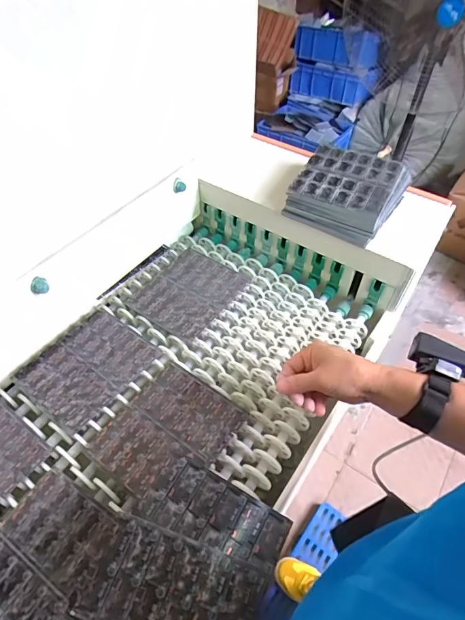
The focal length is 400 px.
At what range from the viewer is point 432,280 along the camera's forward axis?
1.984 meters

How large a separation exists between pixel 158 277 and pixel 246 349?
20.6 cm

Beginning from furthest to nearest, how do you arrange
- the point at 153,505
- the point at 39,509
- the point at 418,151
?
the point at 418,151 > the point at 39,509 > the point at 153,505

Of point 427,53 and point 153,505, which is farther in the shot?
point 427,53

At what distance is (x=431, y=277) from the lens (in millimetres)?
1998

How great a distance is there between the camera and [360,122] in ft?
7.860

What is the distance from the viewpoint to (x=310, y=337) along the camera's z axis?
2.113 ft

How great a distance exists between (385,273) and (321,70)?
2303 millimetres

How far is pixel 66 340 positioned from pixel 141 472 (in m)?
0.247

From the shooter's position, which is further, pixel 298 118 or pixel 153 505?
pixel 298 118

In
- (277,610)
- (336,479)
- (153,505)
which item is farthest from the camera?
(336,479)

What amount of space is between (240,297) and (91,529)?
0.398m

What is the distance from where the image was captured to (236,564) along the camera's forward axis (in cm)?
36.4

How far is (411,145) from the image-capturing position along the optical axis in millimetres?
2178

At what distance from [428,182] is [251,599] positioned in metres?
2.407

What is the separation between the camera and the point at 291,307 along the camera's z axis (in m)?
0.677

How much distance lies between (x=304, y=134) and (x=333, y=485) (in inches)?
73.06

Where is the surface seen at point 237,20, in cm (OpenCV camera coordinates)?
(0.8, -47.4, 65.2)

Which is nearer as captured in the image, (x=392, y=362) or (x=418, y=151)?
(x=392, y=362)

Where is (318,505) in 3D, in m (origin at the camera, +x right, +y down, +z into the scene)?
(0.290, 0.660, 1.347)

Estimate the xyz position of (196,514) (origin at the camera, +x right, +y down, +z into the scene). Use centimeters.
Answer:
(-3.5, 20.0, 39.0)

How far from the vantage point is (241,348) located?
621 mm

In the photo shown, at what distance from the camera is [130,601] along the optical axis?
1.137 feet
